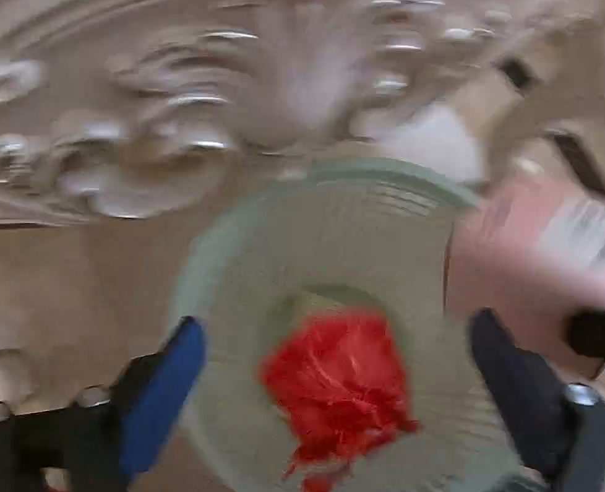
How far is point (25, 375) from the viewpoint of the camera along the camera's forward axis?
333 millimetres

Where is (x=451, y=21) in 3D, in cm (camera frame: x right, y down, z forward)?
(6.6, -10.2, 14.2)

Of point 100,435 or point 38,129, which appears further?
point 38,129

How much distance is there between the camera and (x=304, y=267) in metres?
0.360

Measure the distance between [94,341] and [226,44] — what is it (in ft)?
1.391

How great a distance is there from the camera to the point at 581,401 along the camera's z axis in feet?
0.210

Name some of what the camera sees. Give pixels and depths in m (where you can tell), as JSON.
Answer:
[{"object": "crumpled red wrapper", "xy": [336, 389]}, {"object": "pale green mesh waste bin", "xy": [237, 254]}, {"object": "ornate carved table apron", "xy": [213, 80], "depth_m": 0.117}]

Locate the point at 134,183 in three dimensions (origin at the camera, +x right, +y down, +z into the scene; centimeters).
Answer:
(-7.3, -2.6, 15.1)

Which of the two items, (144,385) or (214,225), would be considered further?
(214,225)

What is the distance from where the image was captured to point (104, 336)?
0.412 meters

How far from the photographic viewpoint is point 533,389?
72 millimetres

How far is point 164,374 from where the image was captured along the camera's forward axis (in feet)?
0.307

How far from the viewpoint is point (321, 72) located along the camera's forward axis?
131 millimetres

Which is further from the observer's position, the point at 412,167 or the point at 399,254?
the point at 399,254

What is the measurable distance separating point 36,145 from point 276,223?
179 mm

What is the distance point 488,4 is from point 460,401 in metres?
0.289

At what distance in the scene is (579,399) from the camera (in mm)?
65

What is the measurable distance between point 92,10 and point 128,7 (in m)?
0.010
